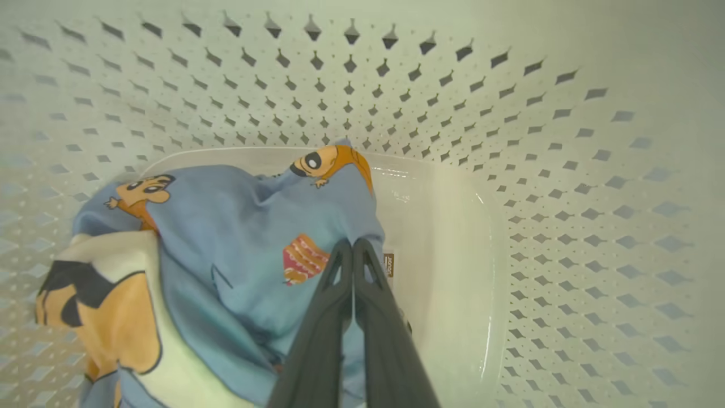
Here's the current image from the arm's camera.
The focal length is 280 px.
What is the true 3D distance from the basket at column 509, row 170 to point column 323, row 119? About 111 mm.
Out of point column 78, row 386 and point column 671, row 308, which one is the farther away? Point column 78, row 386.
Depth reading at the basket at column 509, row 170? About 157 mm.
